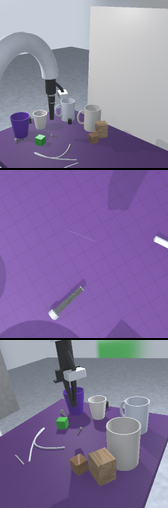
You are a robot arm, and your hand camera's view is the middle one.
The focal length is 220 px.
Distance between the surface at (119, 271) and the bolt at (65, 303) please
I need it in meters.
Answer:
0.058 meters.
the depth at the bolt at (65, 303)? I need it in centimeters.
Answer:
19.7 centimeters.
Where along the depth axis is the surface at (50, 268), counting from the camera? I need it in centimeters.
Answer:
20.4 centimeters.
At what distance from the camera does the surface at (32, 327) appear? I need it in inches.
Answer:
8.0 inches.
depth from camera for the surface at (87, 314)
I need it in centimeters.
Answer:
20.5 centimeters.
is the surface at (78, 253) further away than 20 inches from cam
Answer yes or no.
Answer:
No.
